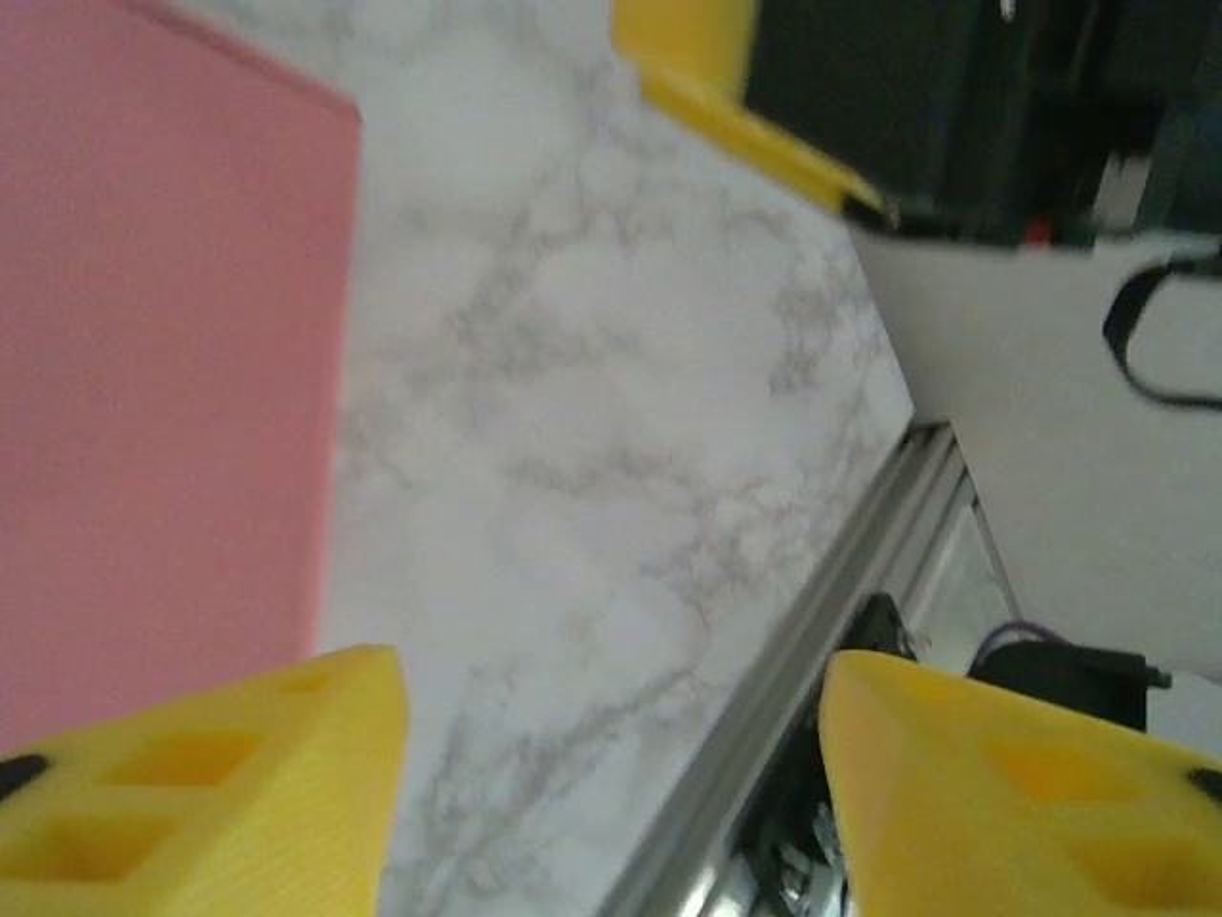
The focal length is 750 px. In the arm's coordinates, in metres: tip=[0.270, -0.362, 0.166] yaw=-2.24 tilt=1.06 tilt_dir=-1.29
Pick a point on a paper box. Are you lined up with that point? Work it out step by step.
Paper box: at (155, 383)
Going straight down, the gripper lands at: (205, 671)
Error right in the image ≈ -0.024 m
Error up in the image ≈ 0.075 m
Image right, in the arm's axes = (cos(yaw), sin(yaw)) = (cos(-2.24), sin(-2.24)) = (-0.620, -0.784)
Image up, in the arm's axes = (-sin(yaw), cos(yaw)) = (0.784, -0.620)
Move = error right * image right + error up * image up = -0.024 * (-0.620, -0.784) + 0.075 * (0.784, -0.620) = (0.074, -0.028) m
Target = tip + move = (0.270, -0.362) + (0.074, -0.028) = (0.344, -0.390) m
Length of the move = sqrt(0.074^2 + (-0.028)^2) = 0.079 m
Lined up (within 0.02 m)? 0.079 >= 0.02, so no
